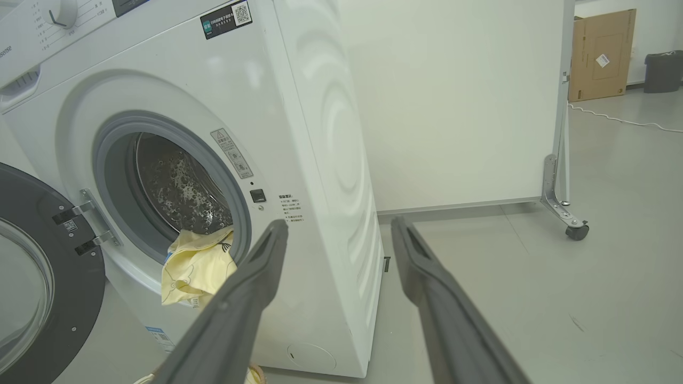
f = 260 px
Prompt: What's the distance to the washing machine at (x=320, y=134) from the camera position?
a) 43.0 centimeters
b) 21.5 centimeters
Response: a)

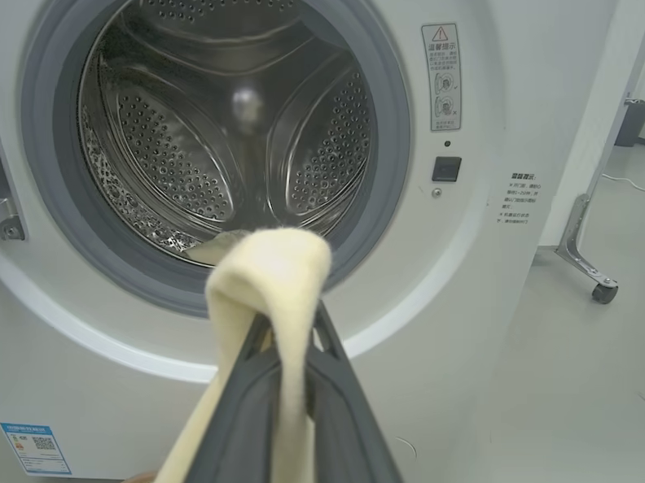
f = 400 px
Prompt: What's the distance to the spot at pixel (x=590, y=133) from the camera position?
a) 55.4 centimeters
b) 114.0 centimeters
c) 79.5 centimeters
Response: b)

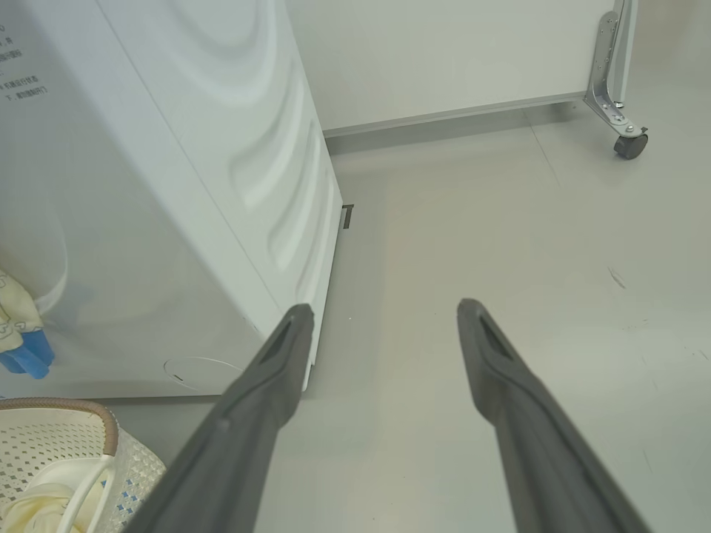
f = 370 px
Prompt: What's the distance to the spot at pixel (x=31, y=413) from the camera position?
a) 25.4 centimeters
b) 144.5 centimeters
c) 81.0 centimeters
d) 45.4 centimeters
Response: d)

